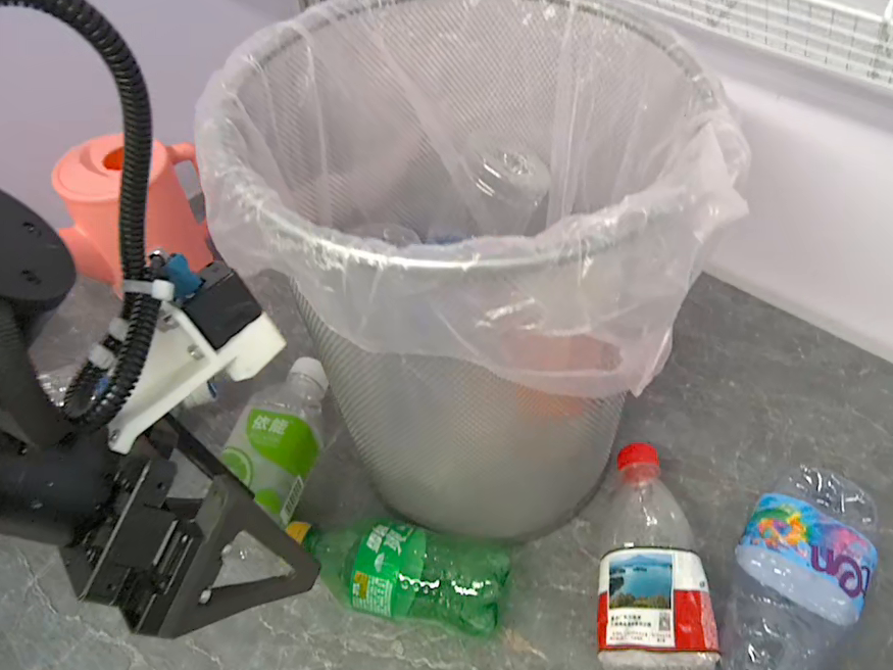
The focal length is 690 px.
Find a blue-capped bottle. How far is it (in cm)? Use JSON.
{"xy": [805, 553], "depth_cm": 47.0}
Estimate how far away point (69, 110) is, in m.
0.655
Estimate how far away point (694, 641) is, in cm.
45.1
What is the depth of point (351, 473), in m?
0.563
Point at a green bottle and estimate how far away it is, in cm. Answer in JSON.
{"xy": [397, 570], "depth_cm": 44.9}
